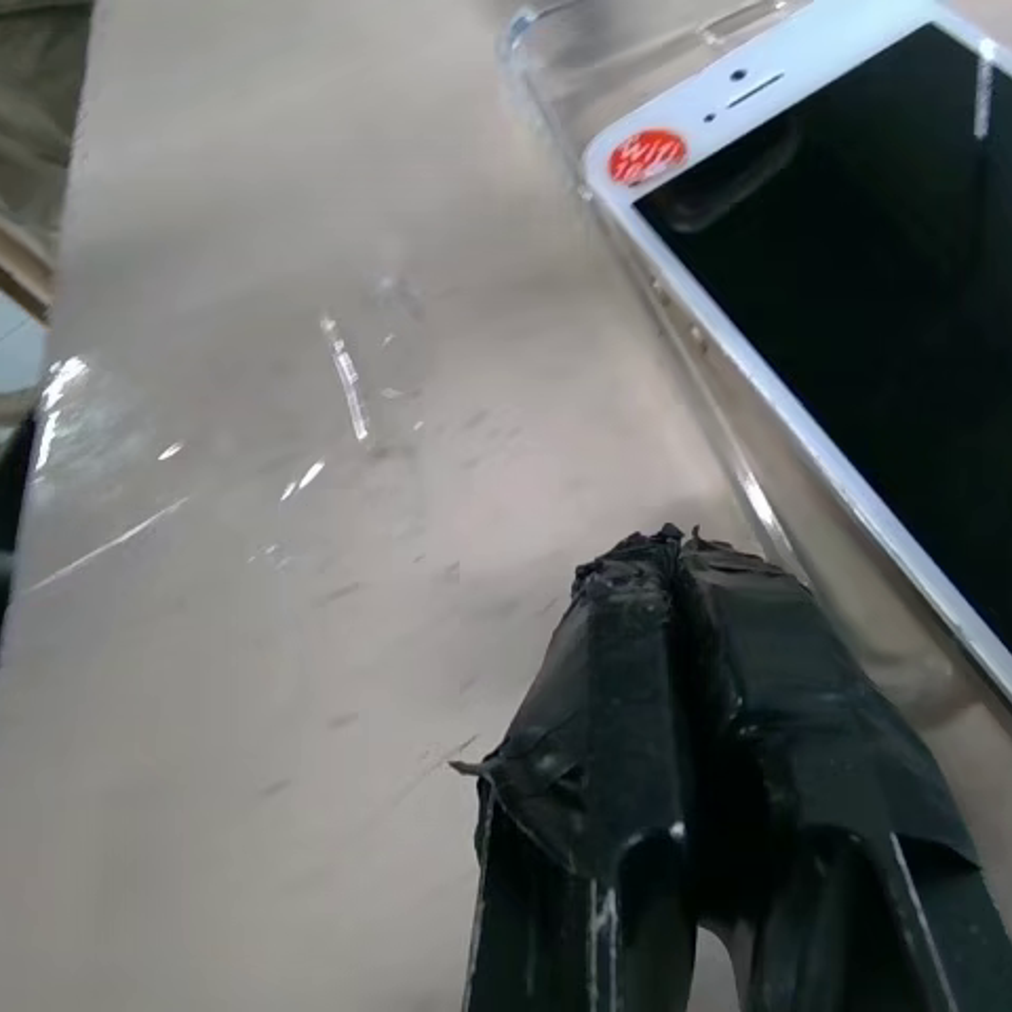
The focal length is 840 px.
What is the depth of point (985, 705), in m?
0.092
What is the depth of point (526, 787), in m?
0.060
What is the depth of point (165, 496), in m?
0.146
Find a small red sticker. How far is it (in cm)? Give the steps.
Position in the image: (648, 152)
Endpoints: (610, 173), (681, 137)
Size in the image = sqrt((681 - 610)**2 + (173 - 137)**2) = 80 px
Actual size ~ 1.3 cm
Depth = focal length * actual size / size in the image = 840 * 1.3 / 80 = 13.7 cm
